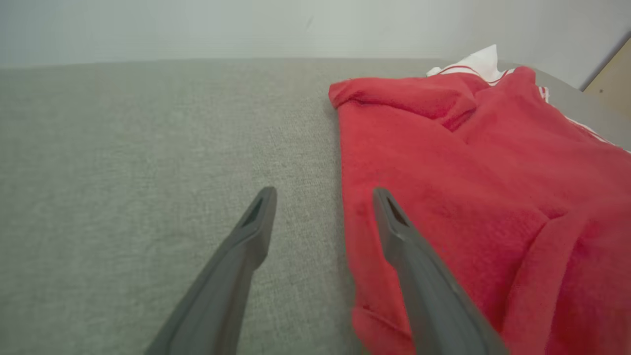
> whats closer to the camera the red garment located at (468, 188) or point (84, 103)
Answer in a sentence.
The red garment located at (468, 188) is closest.
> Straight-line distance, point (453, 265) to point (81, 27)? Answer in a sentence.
I get 21.3 inches.
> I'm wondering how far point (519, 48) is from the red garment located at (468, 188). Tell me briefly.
Looks like 32.9 inches.
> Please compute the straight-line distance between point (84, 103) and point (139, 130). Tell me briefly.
approx 2.5 inches
